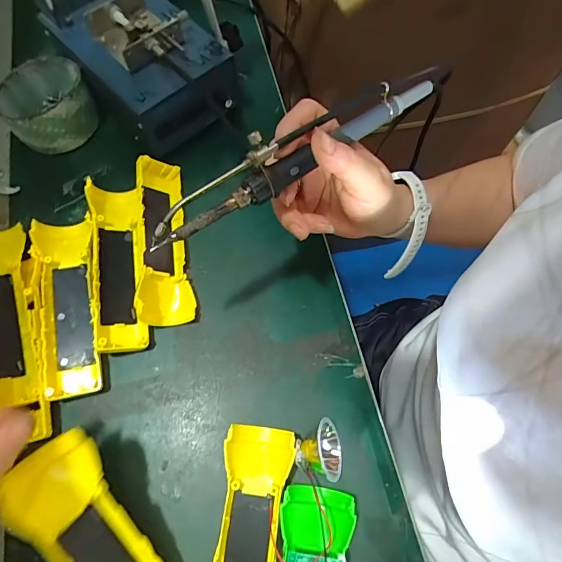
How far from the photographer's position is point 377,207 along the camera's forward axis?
0.929 feet

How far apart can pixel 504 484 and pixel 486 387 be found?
5.8 cm

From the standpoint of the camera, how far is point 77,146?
42.7cm

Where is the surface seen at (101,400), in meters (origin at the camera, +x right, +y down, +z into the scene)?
(-0.149, 0.100, 0.336)

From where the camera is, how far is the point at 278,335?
36.5 centimetres

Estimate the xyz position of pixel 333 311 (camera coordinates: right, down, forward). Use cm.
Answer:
(4.8, 2.8, 36.9)

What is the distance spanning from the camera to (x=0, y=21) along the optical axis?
502mm

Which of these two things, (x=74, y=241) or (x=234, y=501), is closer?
(x=234, y=501)

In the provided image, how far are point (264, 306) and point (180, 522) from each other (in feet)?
0.603

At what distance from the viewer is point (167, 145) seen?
1.319ft

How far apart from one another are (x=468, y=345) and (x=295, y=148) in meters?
0.181

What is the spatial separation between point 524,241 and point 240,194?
0.194 m

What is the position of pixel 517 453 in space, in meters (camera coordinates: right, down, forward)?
(0.136, 0.100, 0.233)

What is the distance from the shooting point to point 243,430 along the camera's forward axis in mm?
322

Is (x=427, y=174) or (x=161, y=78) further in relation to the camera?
(x=427, y=174)

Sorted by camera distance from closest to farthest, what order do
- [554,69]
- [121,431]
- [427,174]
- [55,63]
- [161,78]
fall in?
1. [121,431]
2. [161,78]
3. [55,63]
4. [554,69]
5. [427,174]

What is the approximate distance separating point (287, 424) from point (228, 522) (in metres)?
0.083

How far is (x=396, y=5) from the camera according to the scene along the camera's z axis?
49.9 cm

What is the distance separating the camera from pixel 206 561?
298 millimetres

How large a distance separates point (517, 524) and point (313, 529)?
0.464 feet

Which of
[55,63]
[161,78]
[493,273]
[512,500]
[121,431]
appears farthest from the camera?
[55,63]

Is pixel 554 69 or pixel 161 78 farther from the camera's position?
pixel 554 69

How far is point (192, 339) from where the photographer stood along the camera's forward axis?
35.7cm
